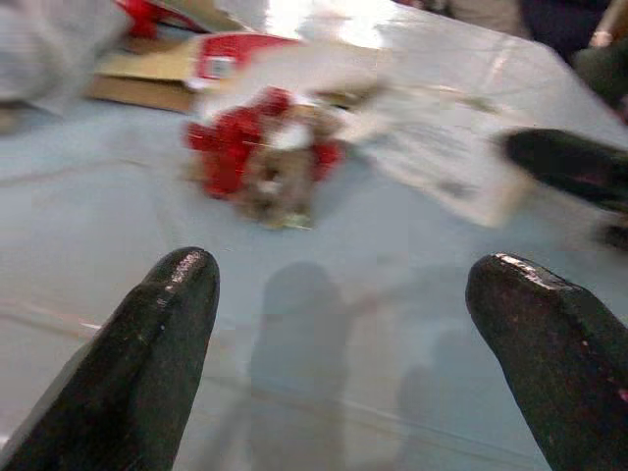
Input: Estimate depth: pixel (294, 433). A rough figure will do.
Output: 114mm
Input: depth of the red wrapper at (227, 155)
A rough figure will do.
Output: 149mm
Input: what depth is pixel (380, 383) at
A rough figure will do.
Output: 130mm
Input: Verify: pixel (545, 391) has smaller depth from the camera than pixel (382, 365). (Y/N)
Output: Y
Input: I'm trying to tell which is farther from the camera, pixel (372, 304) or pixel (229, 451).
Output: pixel (372, 304)
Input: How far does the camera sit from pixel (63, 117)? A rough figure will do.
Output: 201mm
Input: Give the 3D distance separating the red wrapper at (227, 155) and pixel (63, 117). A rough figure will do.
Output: 112mm
